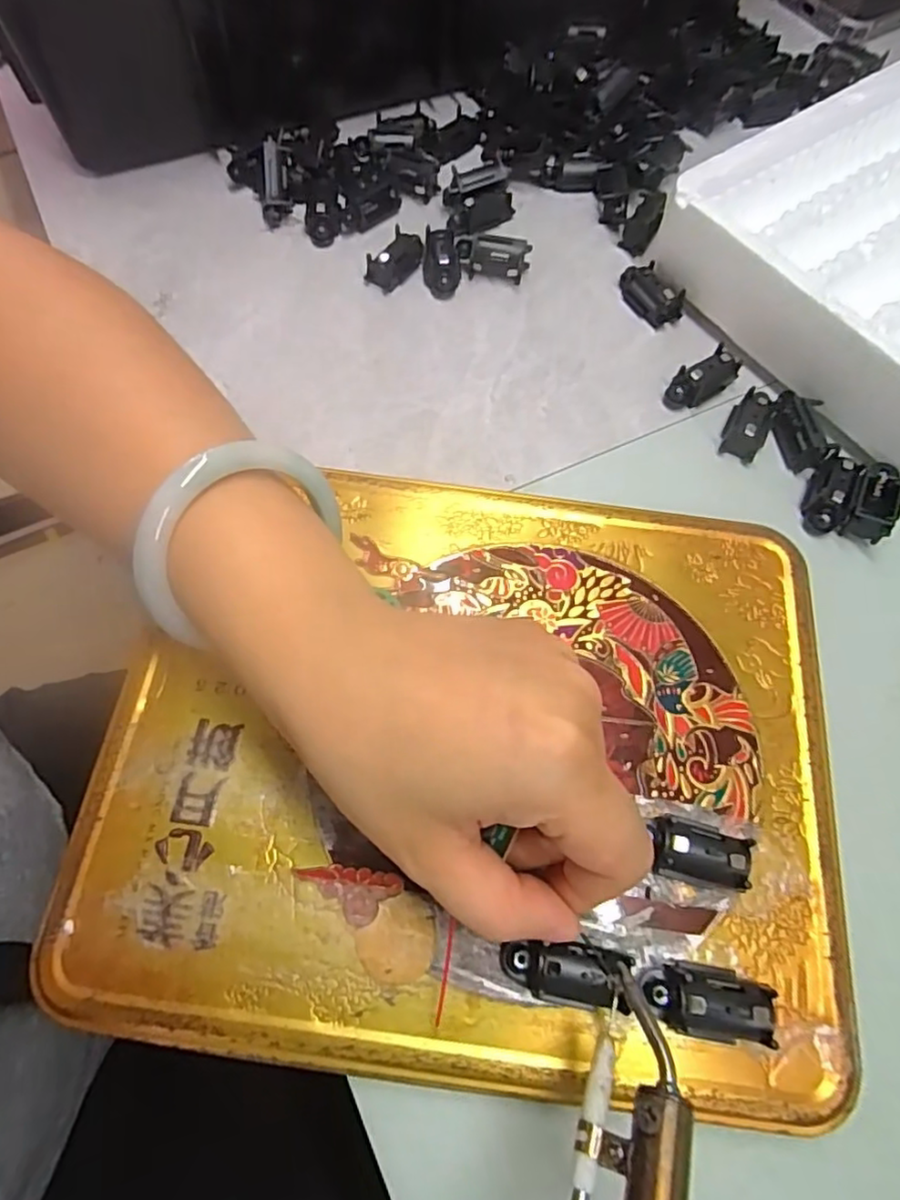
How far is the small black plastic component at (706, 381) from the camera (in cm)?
28.4
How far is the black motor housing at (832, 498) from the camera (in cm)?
26.2
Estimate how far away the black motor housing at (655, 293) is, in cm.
30.5
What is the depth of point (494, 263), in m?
0.302
